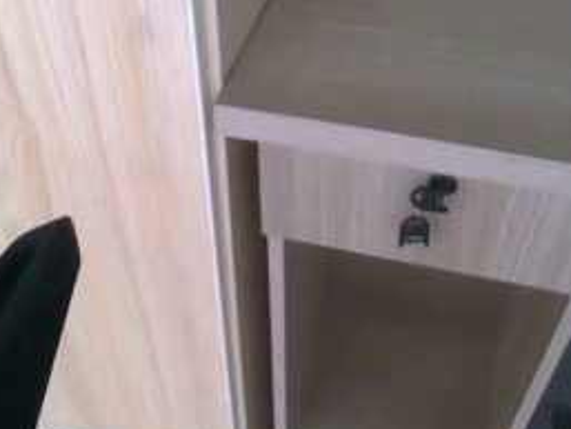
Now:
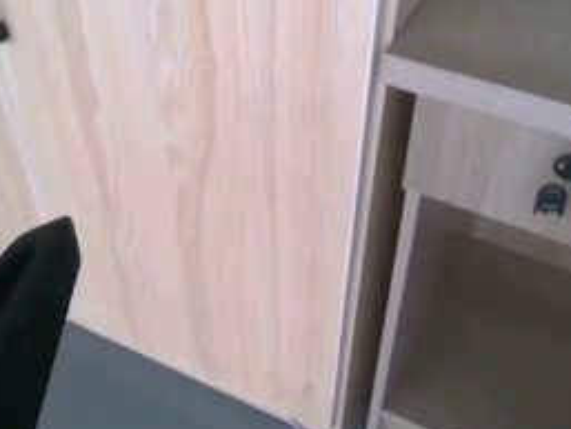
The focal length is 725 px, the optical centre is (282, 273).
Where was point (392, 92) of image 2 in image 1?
[232, 142]
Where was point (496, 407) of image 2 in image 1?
[400, 420]
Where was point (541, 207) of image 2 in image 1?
[405, 240]
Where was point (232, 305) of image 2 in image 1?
[110, 372]
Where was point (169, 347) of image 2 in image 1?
[54, 421]
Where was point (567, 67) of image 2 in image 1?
[407, 94]
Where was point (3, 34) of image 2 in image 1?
out of view
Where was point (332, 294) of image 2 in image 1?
[211, 348]
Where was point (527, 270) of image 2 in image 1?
[409, 271]
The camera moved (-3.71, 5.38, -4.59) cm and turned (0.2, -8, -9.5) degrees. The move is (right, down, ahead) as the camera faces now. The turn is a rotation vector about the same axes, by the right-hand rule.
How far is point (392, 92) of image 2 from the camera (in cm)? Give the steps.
Same point in image 1: (232, 142)
Lens distortion: small
Corrected for the turn = (232, 142) rotated by (-0.2, 8, 9.5) degrees = (355, 146)
Parallax in y = 146 − 92 = 54 px
Pixels from centre = 146 − 273 = -127 px
Depth = (focal length × move down − pixels from centre × move ahead) / parallax = (725 × 5.38 − (-127) × (-4.59)) / 54 = (3900.5 − 582.93) / 54 = 3317.57 / 54 = 61.4 cm
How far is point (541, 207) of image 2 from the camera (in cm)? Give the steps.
Same point in image 1: (405, 240)
Lens distortion: small
Corrected for the turn = (405, 240) rotated by (-0.2, 8, 9.5) degrees = (516, 271)
Parallax in y = 271 − 207 = 64 px
Pixels from centre = 271 − 273 = -2 px
Depth = (focal length × move down − pixels from centre × move ahead) / parallax = (725 × 5.38 − (-2) × (-4.59)) / 64 = (3900.5 − 9.18) / 64 = 3891.32 / 64 = 60.8 cm
